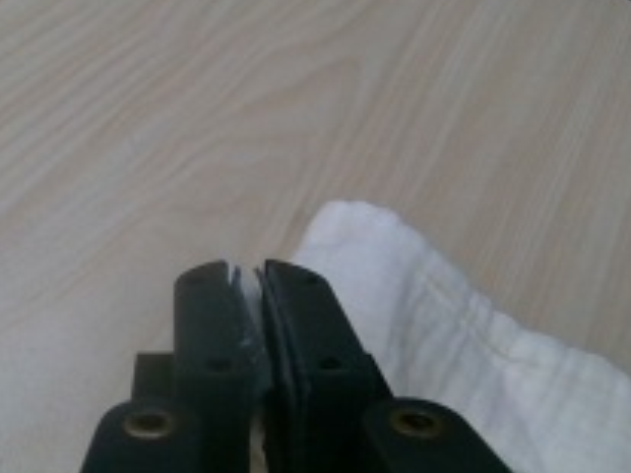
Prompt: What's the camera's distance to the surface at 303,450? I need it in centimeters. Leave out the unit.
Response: 8

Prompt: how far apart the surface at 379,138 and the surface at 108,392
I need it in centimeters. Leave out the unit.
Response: 15

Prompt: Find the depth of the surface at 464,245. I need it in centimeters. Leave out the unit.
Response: 26

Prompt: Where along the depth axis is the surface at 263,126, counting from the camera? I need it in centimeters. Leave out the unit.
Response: 25

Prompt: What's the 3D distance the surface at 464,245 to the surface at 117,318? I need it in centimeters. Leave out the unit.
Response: 14

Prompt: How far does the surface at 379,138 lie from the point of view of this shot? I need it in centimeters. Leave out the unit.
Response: 27

